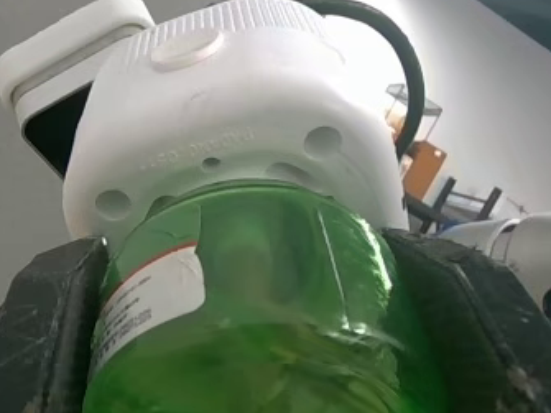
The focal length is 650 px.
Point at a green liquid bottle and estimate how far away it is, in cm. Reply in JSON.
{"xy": [265, 395], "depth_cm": 7.2}
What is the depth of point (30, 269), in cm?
8.4
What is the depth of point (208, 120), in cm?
9.7
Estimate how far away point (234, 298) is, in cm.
7.2
